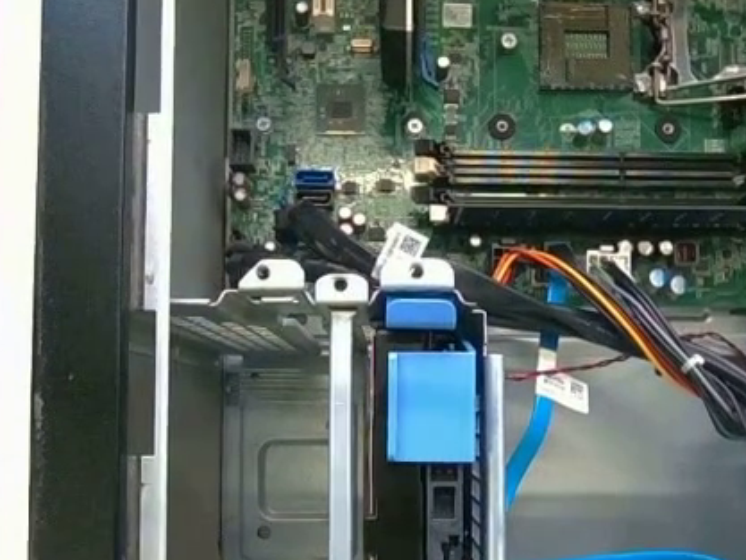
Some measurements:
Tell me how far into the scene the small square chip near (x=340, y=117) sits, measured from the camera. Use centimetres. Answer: Around 31.1cm
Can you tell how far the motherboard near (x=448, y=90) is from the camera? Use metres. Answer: Around 0.312m
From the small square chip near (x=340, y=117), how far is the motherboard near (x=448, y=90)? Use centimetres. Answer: Around 4.9cm
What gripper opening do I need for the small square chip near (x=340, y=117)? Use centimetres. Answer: Around 2.0cm
